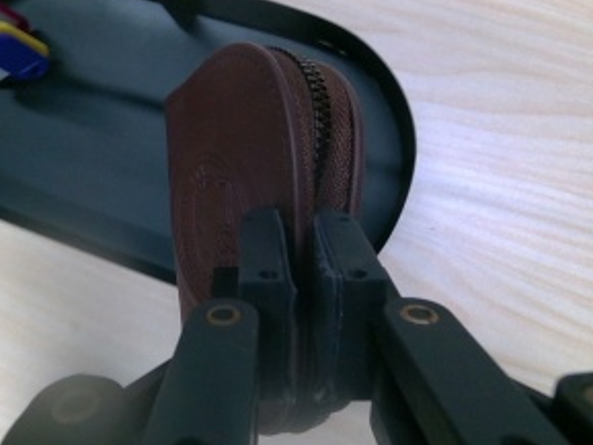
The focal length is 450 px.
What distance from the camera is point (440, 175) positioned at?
0.810 feet

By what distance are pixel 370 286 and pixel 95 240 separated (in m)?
0.222

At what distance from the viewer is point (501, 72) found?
0.246 m

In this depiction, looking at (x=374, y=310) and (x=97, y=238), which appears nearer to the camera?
(x=374, y=310)

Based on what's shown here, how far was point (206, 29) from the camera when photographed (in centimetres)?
25.2

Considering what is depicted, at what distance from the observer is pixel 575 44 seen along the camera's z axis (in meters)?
0.245

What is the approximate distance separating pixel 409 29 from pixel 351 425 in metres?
0.218

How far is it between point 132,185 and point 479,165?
193mm

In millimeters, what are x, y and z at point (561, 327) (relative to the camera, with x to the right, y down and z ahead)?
(135, 54, 243)

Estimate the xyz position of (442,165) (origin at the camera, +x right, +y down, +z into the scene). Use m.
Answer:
(0.077, -0.031, 0.247)

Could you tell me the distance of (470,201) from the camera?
0.806 feet

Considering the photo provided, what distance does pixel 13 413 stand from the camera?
0.837 ft

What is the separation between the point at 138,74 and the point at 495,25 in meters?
0.200

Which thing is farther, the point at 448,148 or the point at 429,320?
the point at 448,148

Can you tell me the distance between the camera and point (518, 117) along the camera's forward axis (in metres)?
0.245

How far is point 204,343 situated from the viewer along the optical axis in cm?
6.2

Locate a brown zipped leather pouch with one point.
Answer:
(251, 165)
